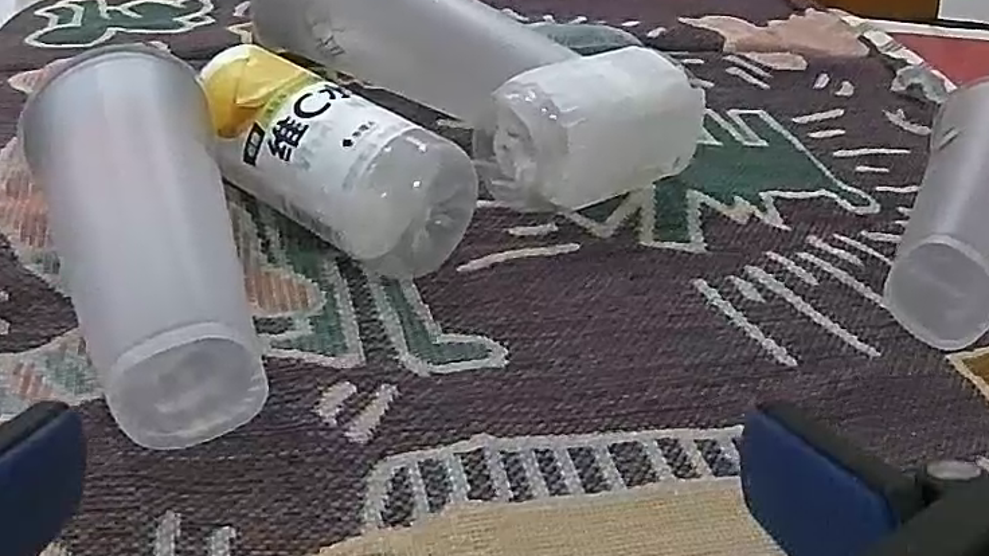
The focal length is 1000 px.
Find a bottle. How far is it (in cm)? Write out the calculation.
Position in the image: (347, 159)
Edge pixels: (296, 220), (362, 97)
Size in the image = sqrt((362 - 296)**2 + (220 - 97)**2) = 140 px
Real size ~ 5.8 cm
Depth = focal length * real size / size in the image = 1000 * 5.8 / 140 = 41.4 cm
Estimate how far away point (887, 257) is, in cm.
46.0
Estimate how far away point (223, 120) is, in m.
0.43
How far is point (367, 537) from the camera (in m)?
0.30
